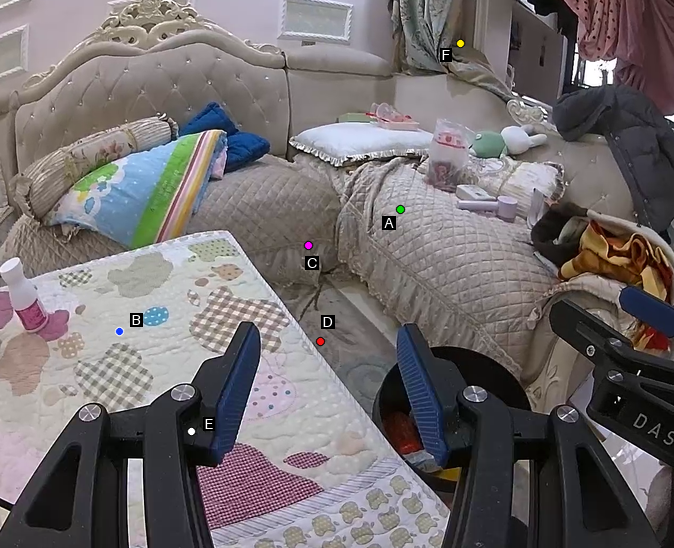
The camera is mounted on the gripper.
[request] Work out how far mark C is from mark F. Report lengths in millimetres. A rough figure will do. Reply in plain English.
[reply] The actual distance between mark C and mark F is close to 1424 millimeters.
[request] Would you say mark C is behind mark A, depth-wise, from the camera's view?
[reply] Yes.
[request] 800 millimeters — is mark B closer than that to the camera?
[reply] Yes.
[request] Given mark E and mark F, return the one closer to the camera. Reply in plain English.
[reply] Between mark E and mark F, the one that comes first in depth is mark E.
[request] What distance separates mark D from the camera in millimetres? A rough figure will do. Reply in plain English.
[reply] From the viewpoint of this photo, mark D is 1073 millimeters away.
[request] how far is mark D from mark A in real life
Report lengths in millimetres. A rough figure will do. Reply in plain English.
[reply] Straight-line distance, mark A to mark D: 507 millimeters.
